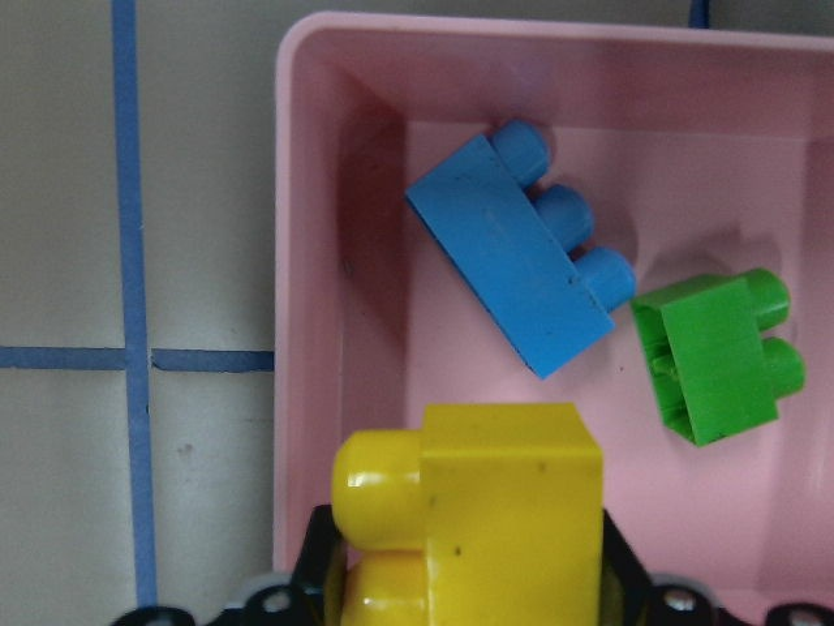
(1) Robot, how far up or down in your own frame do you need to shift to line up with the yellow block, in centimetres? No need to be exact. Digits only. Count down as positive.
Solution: -2
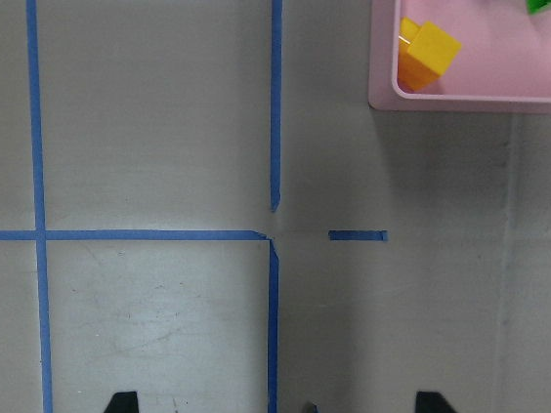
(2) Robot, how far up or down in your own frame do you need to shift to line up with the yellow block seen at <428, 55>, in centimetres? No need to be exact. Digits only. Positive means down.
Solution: -18
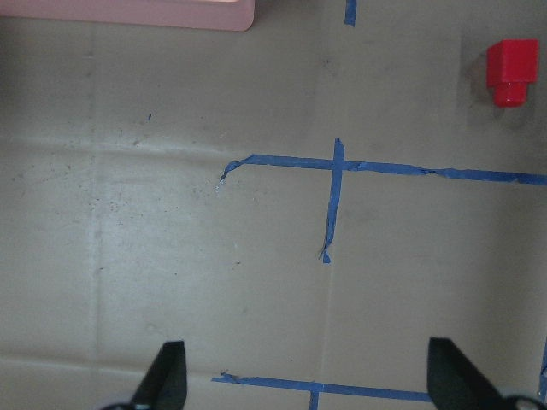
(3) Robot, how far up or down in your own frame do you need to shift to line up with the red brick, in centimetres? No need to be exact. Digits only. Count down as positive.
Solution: -16
